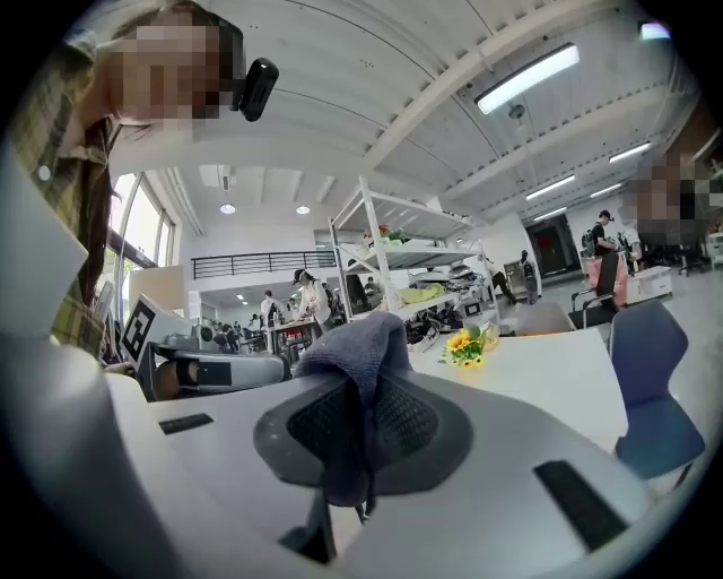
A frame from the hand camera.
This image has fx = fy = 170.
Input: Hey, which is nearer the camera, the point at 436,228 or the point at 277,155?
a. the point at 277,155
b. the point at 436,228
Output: a
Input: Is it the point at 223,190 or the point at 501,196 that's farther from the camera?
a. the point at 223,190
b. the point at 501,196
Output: a
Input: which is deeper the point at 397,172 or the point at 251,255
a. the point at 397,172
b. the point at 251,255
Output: b
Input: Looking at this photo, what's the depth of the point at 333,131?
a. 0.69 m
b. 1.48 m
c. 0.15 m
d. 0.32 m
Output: b
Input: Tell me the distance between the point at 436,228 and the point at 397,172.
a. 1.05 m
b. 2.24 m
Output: a
